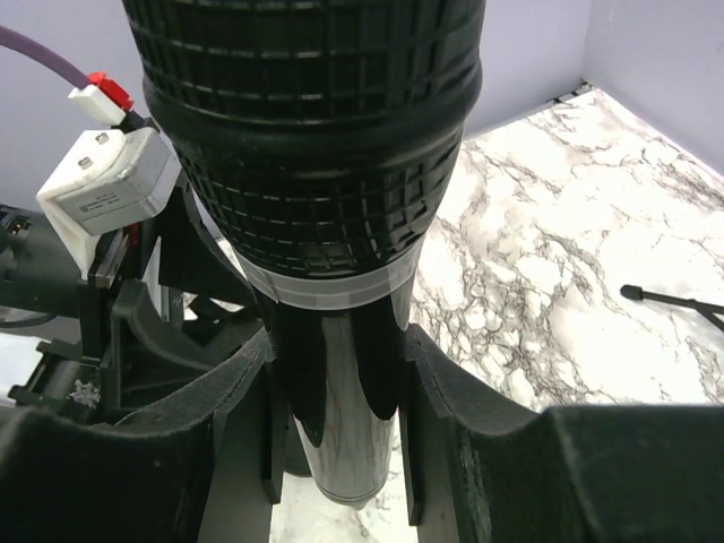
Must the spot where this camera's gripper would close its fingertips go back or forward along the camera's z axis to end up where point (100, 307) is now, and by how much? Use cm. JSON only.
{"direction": "forward", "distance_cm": 8.1}

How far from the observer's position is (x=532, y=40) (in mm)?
651

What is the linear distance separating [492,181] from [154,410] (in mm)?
610

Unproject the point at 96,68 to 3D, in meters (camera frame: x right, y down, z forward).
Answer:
(-0.313, -0.240, 0.512)

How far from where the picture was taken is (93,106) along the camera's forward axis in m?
0.195

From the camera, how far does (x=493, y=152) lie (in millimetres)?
659

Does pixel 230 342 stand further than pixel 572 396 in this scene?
No

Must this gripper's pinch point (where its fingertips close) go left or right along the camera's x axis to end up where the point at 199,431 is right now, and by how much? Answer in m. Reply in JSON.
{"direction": "left", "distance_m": 0.017}

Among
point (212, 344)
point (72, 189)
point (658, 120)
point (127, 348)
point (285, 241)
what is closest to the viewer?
point (285, 241)

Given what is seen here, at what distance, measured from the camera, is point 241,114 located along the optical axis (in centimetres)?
4.8

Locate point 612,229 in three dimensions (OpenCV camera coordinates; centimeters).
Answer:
(29.9, -5.4, 53.3)

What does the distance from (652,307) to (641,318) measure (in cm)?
1.9

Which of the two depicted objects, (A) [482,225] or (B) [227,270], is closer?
(B) [227,270]

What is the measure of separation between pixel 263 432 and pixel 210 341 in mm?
240

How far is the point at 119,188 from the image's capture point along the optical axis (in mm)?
187

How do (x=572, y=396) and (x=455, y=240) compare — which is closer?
(x=572, y=396)

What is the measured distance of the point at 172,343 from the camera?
0.245 meters

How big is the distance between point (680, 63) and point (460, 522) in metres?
0.675

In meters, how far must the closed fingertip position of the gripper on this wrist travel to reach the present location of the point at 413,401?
0.055

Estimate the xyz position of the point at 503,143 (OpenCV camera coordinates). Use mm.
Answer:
(209, -196, 665)

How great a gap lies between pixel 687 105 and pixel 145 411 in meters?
0.694

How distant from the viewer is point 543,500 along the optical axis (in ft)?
0.118

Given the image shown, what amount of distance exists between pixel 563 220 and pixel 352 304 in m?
0.548

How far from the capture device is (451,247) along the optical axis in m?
0.577

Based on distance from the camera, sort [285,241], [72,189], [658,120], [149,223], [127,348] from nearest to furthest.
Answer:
[285,241] → [72,189] → [127,348] → [149,223] → [658,120]

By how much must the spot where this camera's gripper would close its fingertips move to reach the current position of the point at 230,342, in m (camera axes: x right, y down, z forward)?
(-0.091, 0.029, 0.170)

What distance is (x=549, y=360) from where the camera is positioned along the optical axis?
46.1cm
